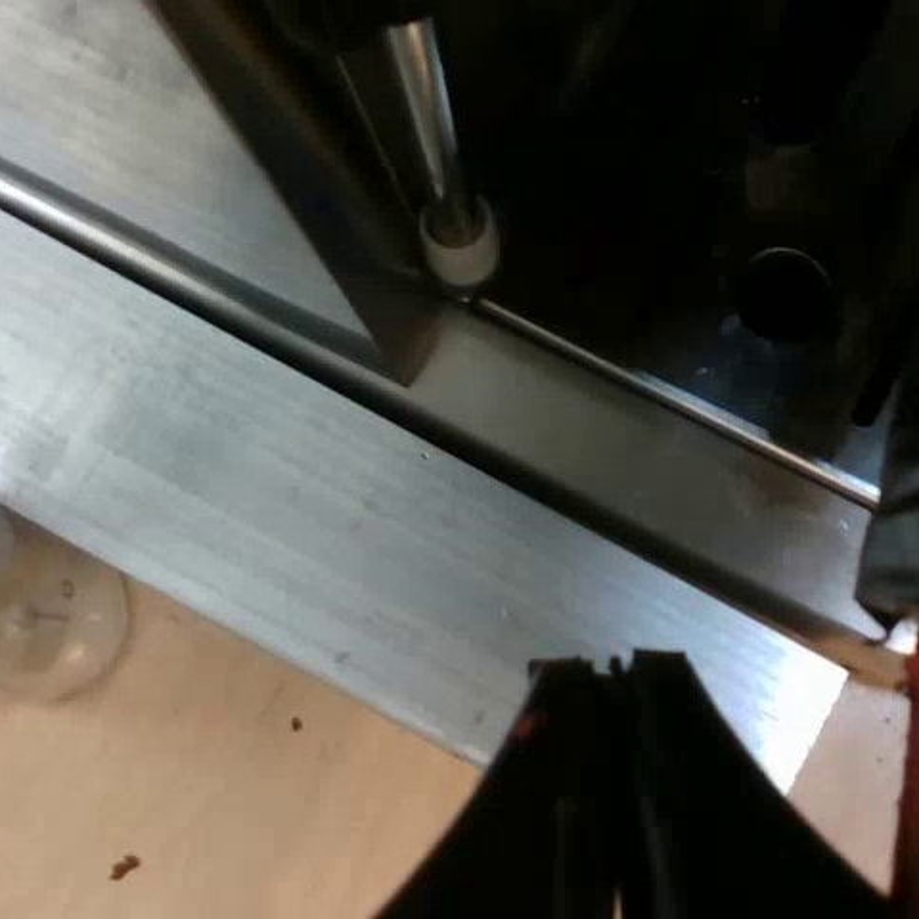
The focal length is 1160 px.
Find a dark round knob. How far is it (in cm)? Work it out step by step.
Pixel: (785, 291)
Edge pixels: (734, 295), (835, 295)
Size in the image = 835 − 734 = 101 px
Physical size ≈ 2.0 cm
Distance = focal length × physical size / size in the image = 1160 × 2.0 / 101 = 23.0 cm
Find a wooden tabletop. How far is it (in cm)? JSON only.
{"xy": [240, 785], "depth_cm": 26.4}
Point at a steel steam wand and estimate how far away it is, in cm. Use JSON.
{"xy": [431, 144], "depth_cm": 15.6}
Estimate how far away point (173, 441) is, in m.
0.22
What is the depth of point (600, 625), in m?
0.22
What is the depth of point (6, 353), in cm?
22.6
